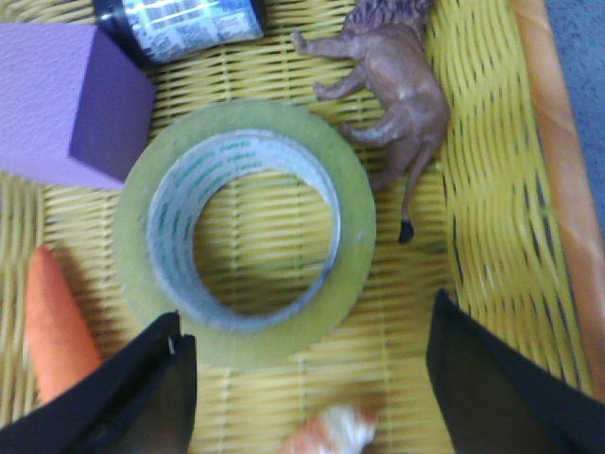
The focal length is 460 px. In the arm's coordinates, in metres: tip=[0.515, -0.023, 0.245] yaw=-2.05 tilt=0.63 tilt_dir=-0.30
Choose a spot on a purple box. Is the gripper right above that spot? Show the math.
Purple box: pixel (77, 101)
Spot straight below the gripper: (341, 340)
Offset right in the image ≈ -0.103 m
Offset up in the image ≈ 0.101 m
Image right, in the arm's axes = (cos(yaw), sin(yaw)) = (cos(-2.05), sin(-2.05)) = (-0.461, -0.887)
Image up, in the arm's axes = (-sin(yaw), cos(yaw)) = (0.887, -0.461)
Move = offset right × image right + offset up × image up = -0.103 × (-0.461, -0.887) + 0.101 × (0.887, -0.461) = (0.137, 0.045) m
Target = tip + move = (0.515, -0.023) + (0.137, 0.045) = (0.652, 0.022) m
Distance to move = √(0.137² + 0.045²) = 0.144 m
Lined up (within 0.02 m)? 0.144 ≥ 0.02, so no
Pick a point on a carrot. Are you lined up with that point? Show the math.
Carrot: pixel (63, 352)
Spot straight below the gripper: (341, 340)
Offset right in the image ≈ -0.123 m
Offset up in the image ≈ -0.002 m
Image right, in the arm's axes = (cos(yaw), sin(yaw)) = (cos(-2.05), sin(-2.05)) = (-0.461, -0.887)
Image up, in the arm's axes = (-sin(yaw), cos(yaw)) = (0.887, -0.461)
Move = offset right × image right + offset up × image up = -0.123 × (-0.461, -0.887) + (-0.002) × (0.887, -0.461) = (0.055, 0.110) m
Target = tip + move = (0.515, -0.023) + (0.055, 0.110) = (0.570, 0.087) m
Distance to move = √(0.055² + 0.110²) = 0.123 m
Lined up (within 0.02 m)? 0.123 ≥ 0.02, so no
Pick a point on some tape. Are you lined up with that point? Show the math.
Tape: pixel (223, 142)
Spot straight below the gripper: (341, 340)
Offset right in the image ≈ -0.045 m
Offset up in the image ≈ 0.086 m
Image right, in the arm's axes = (cos(yaw), sin(yaw)) = (cos(-2.05), sin(-2.05)) = (-0.461, -0.887)
Image up, in the arm's axes = (-sin(yaw), cos(yaw)) = (0.887, -0.461)
Move = offset right × image right + offset up × image up = -0.045 × (-0.461, -0.887) + 0.086 × (0.887, -0.461) = (0.097, 0.000) m
Target = tip + move = (0.515, -0.023) + (0.097, 0.000) = (0.612, -0.023) m
Distance to move = √(0.097² + 0.000²) = 0.097 m
Lined up (within 0.02 m)? 0.097 ≥ 0.02, so no
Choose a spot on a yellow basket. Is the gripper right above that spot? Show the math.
Yellow basket: pixel (501, 241)
Spot straight below the gripper: (341, 340)
Offset right in the image ≈ 0.071 m
Offset up in the image ≈ 0.039 m
Image right, in the arm's axes = (cos(yaw), sin(yaw)) = (cos(-2.05), sin(-2.05)) = (-0.461, -0.887)
Image up, in the arm's axes = (-sin(yaw), cos(yaw)) = (0.887, -0.461)
Move = offset right × image right + offset up × image up = 0.071 × (-0.461, -0.887) + 0.039 × (0.887, -0.461) = (0.002, -0.081) m
Target = tip + move = (0.515, -0.023) + (0.002, -0.081) = (0.517, -0.104) m
Distance to move = √(0.002² + (-0.081)²) = 0.081 m
Lined up (within 0.02 m)? 0.081 ≥ 0.02, so no
